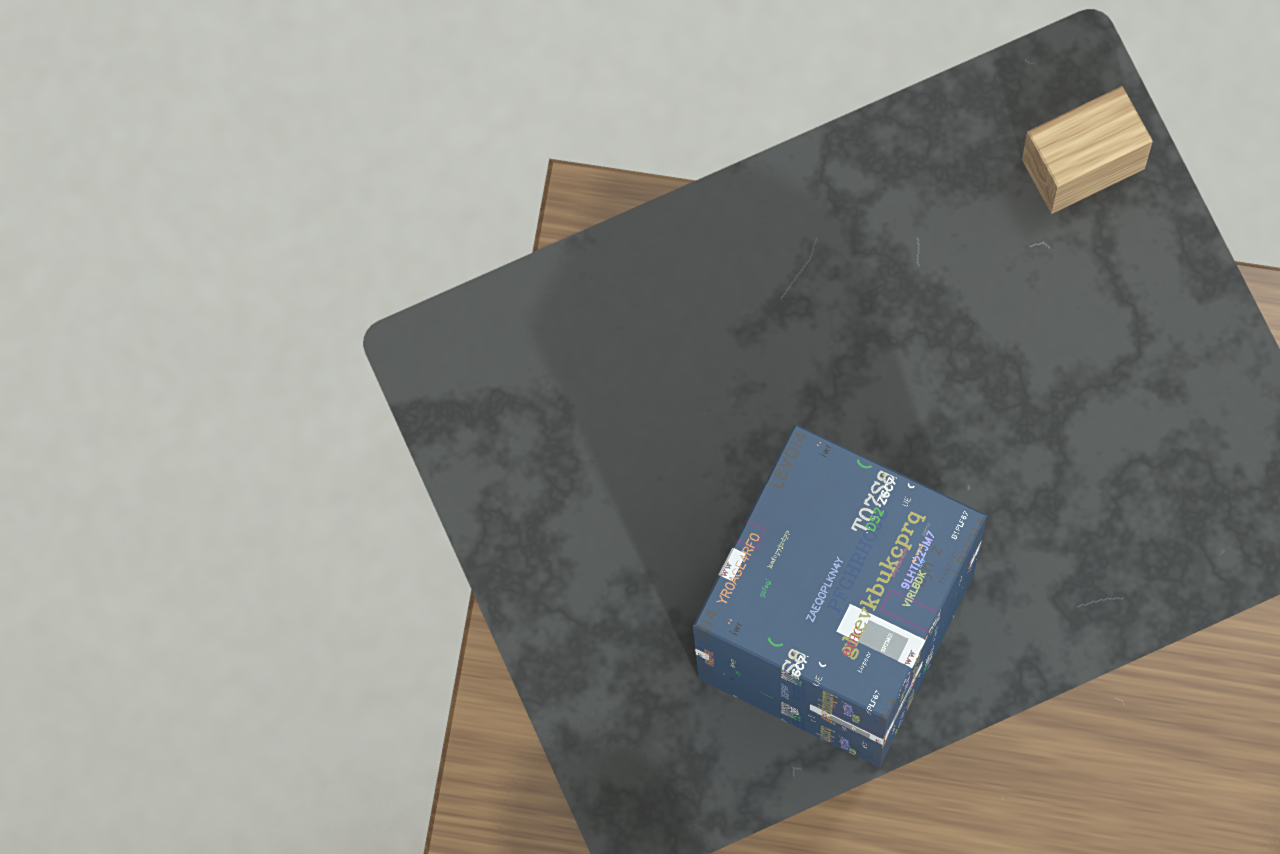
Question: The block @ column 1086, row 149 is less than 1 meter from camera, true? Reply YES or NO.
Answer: NO

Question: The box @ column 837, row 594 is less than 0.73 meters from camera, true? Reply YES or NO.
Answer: NO

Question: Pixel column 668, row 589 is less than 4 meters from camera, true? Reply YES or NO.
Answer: YES

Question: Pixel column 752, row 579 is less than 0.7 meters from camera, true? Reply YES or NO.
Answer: NO

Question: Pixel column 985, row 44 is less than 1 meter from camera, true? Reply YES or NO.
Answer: NO

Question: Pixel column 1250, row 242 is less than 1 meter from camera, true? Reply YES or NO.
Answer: NO

